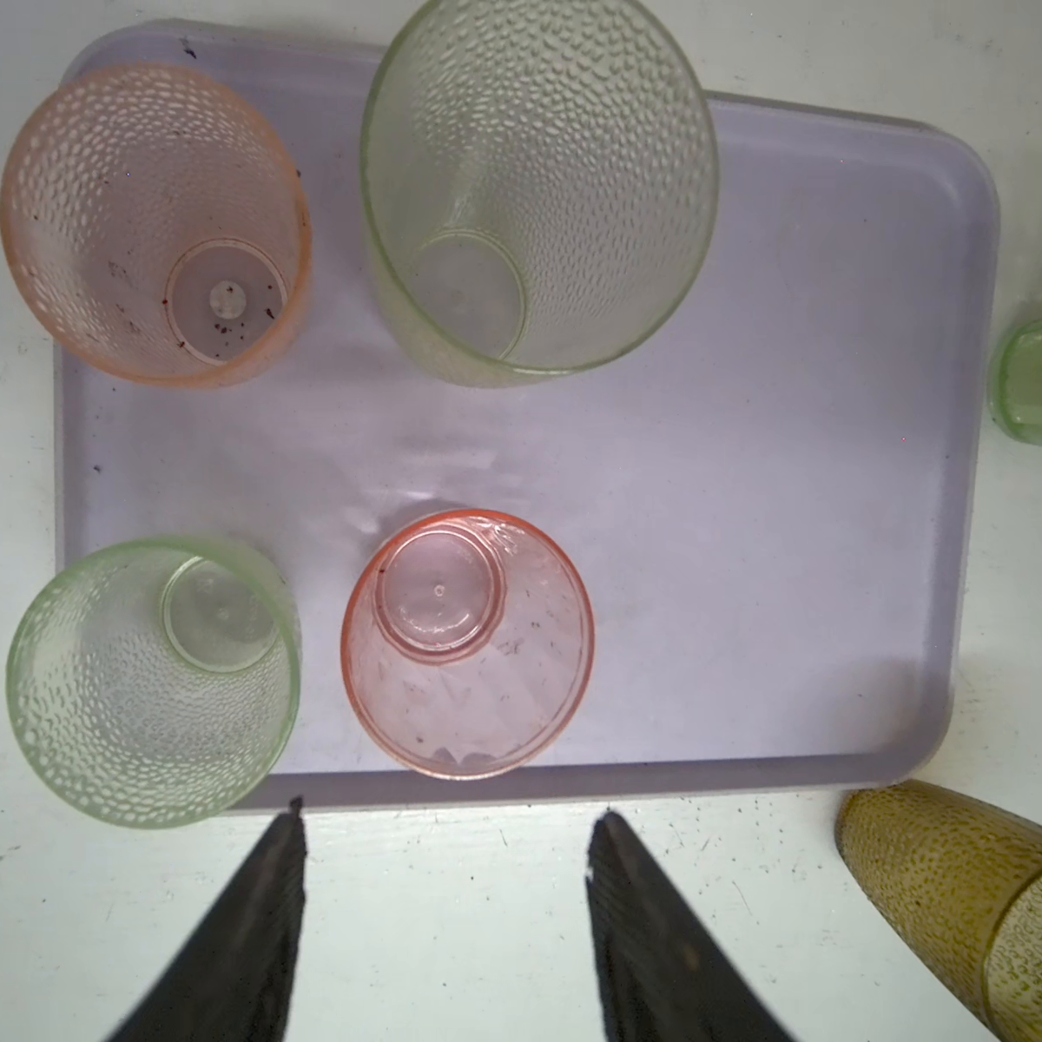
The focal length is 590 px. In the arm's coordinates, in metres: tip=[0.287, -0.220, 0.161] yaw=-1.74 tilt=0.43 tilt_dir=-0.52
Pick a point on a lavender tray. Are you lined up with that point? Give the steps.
Lavender tray: pixel (741, 541)
Where the gripper would land: (381, 621)
Error right in the image ≈ 0.159 m
Error up in the image ≈ 0.025 m
Image right, in the arm's axes = (cos(yaw), sin(yaw)) = (cos(-1.74), sin(-1.74)) = (-0.168, -0.986)
Image up, in the arm's axes = (-sin(yaw), cos(yaw)) = (0.986, -0.168)
Move = error right × image right + error up × image up = 0.159 × (-0.168, -0.986) + 0.025 × (0.986, -0.168) = (-0.002, -0.161) m
New position = tip + move = (0.287, -0.220) + (-0.002, -0.161) = (0.285, -0.381) m
Distance to move = √((-0.002)² + (-0.161)²) = 0.161 m
Lined up (within 0.02 m)? 0.161 ≥ 0.02, so no
